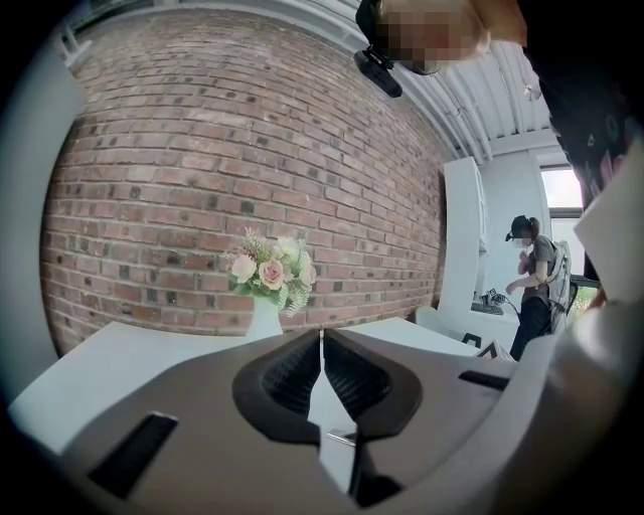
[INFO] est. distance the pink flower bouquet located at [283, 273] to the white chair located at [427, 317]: 39.7 inches
